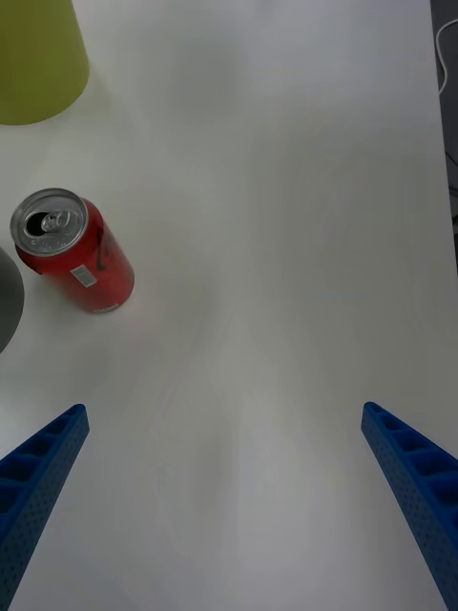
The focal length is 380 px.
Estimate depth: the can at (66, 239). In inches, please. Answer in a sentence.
The can at (66, 239) appears at a camera distance of 10.2 in.
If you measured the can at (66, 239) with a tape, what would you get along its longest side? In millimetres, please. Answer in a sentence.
Along its longest axis, the can at (66, 239) measures 123 mm.
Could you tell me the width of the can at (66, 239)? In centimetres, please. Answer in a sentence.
In reality, the can at (66, 239) is 5.6 cm wide.
